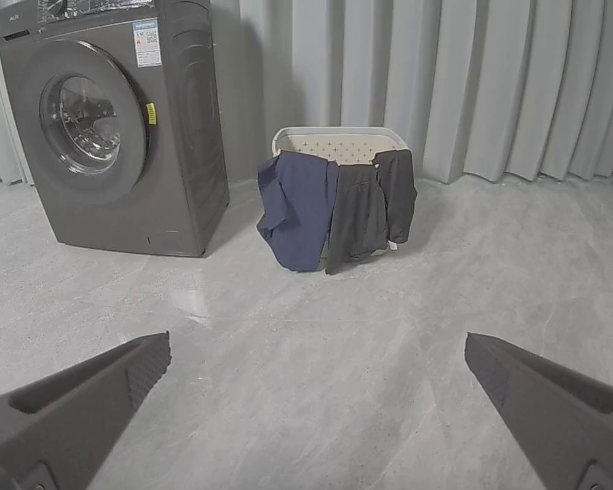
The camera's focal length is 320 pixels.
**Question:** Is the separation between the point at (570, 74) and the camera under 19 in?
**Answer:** No.

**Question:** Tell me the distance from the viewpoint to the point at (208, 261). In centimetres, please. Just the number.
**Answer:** 101.6

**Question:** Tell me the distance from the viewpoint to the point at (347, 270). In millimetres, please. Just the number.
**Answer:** 977

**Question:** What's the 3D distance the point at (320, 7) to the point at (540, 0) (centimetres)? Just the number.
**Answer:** 97.1

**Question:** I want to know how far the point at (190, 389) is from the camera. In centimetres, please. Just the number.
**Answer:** 67.4

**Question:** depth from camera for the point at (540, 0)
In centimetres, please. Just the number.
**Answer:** 90.4

